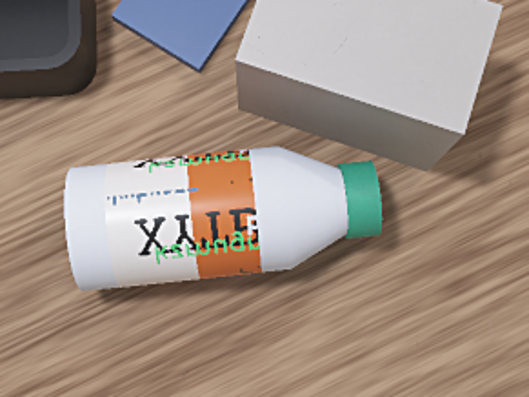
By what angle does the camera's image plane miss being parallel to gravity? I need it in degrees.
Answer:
80
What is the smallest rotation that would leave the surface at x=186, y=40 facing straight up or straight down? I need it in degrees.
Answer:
0
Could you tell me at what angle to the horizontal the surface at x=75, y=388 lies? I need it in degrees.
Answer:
0
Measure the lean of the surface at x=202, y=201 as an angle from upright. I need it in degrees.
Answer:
86
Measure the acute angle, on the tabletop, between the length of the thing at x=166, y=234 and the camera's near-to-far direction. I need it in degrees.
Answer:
80
